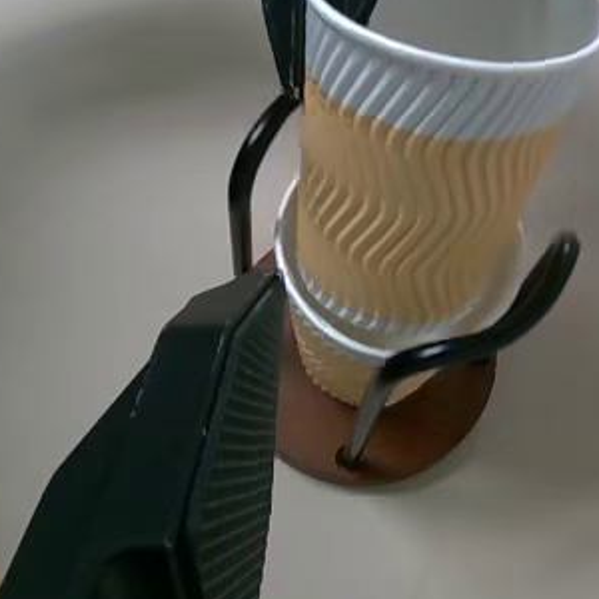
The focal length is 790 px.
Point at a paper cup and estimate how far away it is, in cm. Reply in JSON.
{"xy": [436, 106], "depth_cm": 15.1}
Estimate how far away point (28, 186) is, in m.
0.321
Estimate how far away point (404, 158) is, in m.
0.161
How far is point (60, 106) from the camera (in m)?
0.341
